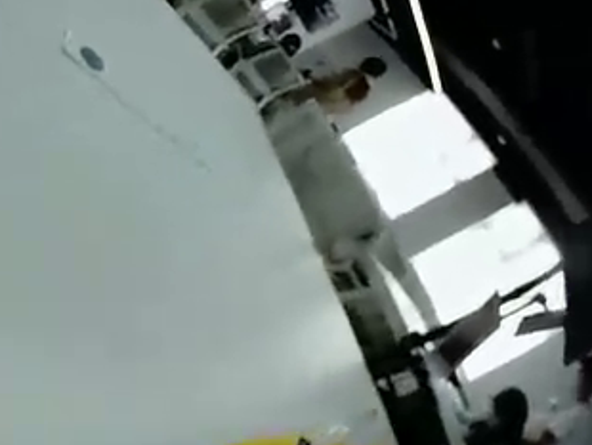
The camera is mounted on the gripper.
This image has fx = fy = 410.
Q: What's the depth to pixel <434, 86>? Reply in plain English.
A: Pixel <434, 86> sits about 521.5 cm away.
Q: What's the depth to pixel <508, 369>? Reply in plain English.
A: Pixel <508, 369> sits about 371.7 cm away.
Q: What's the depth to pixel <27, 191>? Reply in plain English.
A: Pixel <27, 191> sits about 22.9 cm away.
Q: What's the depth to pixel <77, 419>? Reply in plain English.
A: Pixel <77, 419> sits about 17.8 cm away.
